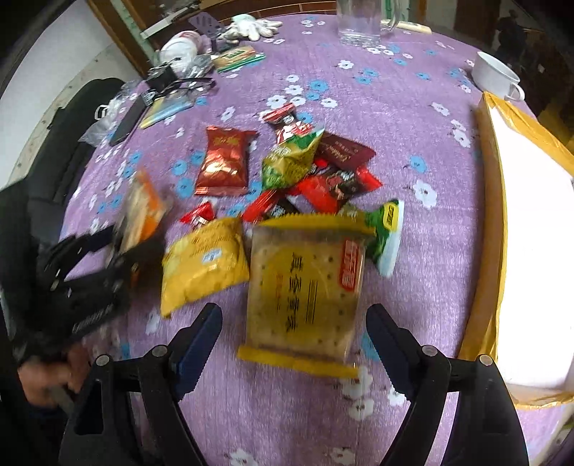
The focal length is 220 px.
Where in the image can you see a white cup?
[495,75]

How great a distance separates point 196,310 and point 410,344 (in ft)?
0.50

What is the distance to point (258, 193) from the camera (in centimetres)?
18.5

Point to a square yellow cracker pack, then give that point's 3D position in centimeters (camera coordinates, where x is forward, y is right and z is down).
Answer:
[305,290], at (12.5, 0.7, 2.5)

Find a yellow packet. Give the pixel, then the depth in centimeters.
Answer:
[203, 264], 12.9 centimeters

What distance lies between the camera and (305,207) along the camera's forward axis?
175 millimetres

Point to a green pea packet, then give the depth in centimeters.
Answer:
(287, 161), 13.9 centimeters

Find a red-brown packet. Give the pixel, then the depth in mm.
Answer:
(222, 163), 173 mm

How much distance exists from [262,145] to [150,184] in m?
0.11

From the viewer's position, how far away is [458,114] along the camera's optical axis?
0.588 feet

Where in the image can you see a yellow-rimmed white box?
(531,229)

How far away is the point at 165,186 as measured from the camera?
21.2 cm

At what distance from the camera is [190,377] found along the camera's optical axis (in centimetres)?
6.9

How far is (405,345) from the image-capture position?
0.07 meters

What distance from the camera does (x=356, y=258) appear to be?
0.387 feet

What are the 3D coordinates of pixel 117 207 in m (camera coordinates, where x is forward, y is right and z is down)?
(0.223, -0.234, -0.053)

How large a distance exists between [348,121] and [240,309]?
0.20 m

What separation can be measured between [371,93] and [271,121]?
129 millimetres

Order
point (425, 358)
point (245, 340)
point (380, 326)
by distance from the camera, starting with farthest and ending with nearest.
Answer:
point (245, 340) → point (380, 326) → point (425, 358)

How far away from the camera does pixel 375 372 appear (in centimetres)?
12.8

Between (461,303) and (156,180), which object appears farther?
(156,180)

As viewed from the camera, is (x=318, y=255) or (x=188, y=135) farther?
(x=188, y=135)

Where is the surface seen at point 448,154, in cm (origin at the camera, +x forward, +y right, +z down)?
(16.7, 15.6, -9.3)
